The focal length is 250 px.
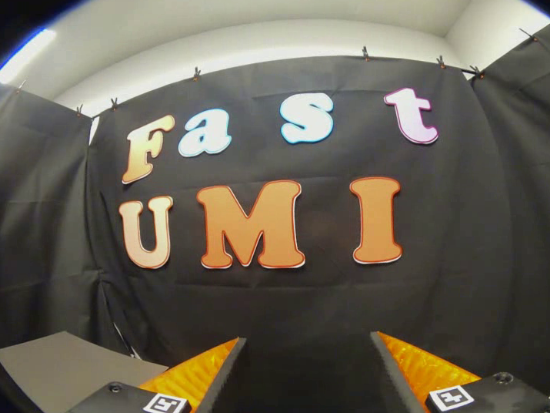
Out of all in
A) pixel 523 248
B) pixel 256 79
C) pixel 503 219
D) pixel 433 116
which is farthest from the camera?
pixel 256 79

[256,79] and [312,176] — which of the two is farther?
[256,79]

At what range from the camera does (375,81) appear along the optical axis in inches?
35.53

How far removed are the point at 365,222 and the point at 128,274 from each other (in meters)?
1.087

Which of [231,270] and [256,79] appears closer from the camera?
[231,270]

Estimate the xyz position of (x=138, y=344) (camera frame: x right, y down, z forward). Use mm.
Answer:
(-776, 800, 1015)

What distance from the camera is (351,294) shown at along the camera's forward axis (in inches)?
29.85

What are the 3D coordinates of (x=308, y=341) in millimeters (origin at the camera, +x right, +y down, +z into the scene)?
(108, 543, 764)

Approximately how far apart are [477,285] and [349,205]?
0.590 meters

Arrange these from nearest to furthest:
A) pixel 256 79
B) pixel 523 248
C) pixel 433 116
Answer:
1. pixel 523 248
2. pixel 433 116
3. pixel 256 79

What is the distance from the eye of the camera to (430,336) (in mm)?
665

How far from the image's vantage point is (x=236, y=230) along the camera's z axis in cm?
89.0

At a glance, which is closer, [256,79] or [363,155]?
[363,155]

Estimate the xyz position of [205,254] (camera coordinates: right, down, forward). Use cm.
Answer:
(-26.3, 19.8, 90.5)

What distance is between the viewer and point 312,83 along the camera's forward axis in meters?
0.960

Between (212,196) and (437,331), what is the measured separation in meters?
1.024

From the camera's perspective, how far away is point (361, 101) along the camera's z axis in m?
0.891

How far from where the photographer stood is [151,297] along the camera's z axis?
0.968m

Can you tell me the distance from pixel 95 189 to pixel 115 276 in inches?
21.64

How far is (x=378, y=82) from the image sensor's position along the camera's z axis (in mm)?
898

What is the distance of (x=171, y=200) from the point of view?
98.3 centimetres

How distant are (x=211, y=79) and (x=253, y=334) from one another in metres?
1.334

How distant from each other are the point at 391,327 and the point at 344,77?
1.160 meters
